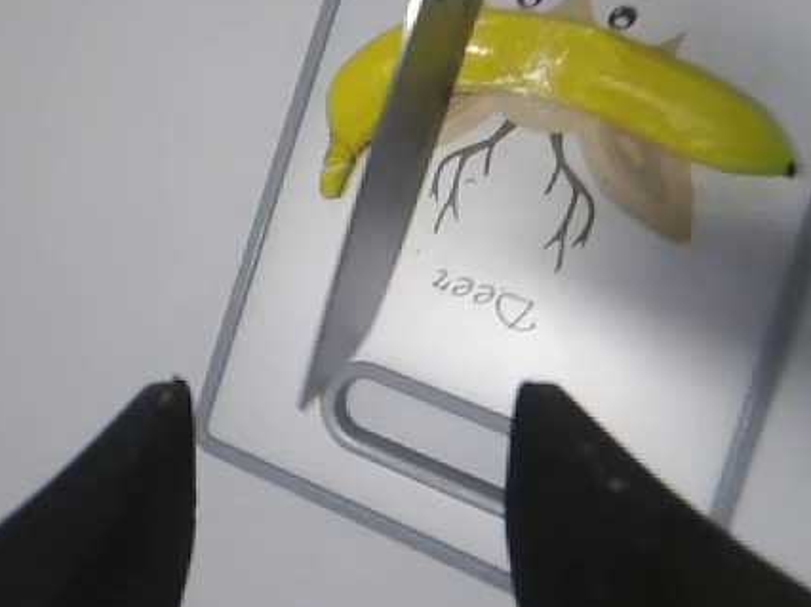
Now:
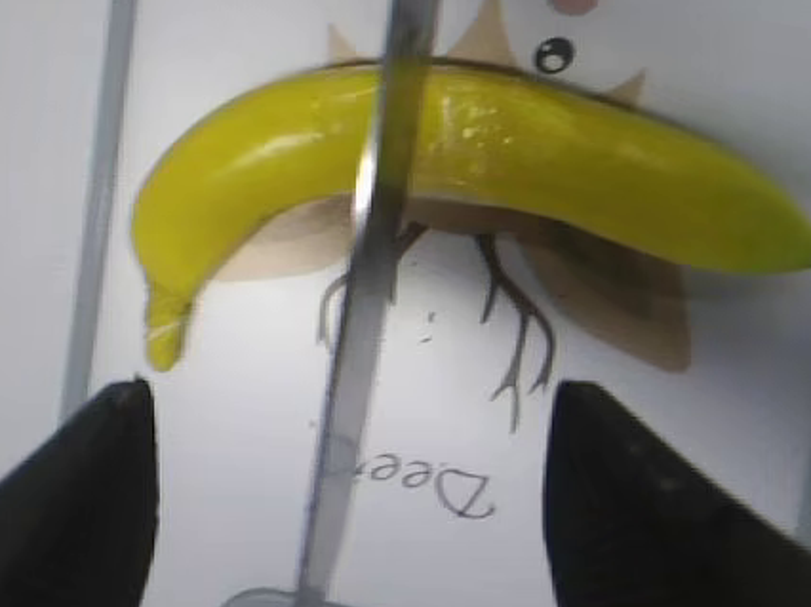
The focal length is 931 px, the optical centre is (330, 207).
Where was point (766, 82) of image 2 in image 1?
[766, 51]
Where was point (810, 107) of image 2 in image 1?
[796, 71]
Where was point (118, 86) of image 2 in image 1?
[336, 11]
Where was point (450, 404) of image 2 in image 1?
[515, 248]
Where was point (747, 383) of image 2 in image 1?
[727, 260]
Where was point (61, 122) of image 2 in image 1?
[296, 31]
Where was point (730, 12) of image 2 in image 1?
[747, 1]
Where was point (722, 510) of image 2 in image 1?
on the gripper
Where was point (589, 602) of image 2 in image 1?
on the gripper
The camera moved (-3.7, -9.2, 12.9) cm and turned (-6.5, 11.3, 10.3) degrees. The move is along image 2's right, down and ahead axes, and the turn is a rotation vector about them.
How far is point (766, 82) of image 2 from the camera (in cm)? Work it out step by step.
Same point in image 1: (766, 51)
Lens distortion: small
Corrected for the turn = (766, 51) rotated by (6.5, -11.3, -10.3) degrees = (527, -103)
Disparity in x = 527 - 766 = -239 px
Pixels from centre = 527 - 330 = 197 px
Depth = (focal length × move right - pixels from centre × move ahead) / disparity = (931 × (-3.7) - 197 × 12.9) / (-239) = (-3444.7 - 2541.3) / (-239) = -5986 / (-239) = 25.0 cm
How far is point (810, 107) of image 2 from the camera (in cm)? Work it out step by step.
Same point in image 1: (796, 71)
Lens distortion: small
Corrected for the turn = (796, 71) rotated by (6.5, -11.3, -10.3) degrees = (556, -87)
Disparity in x = 556 - 810 = -254 px
Pixels from centre = 556 - 330 = 226 px
Depth = (focal length × move right - pixels from centre × move ahead) / disparity = (931 × (-3.7) - 226 × 12.9) / (-254) = (-3444.7 - 2915.4) / (-254) = -6360.1 / (-254) = 25.0 cm
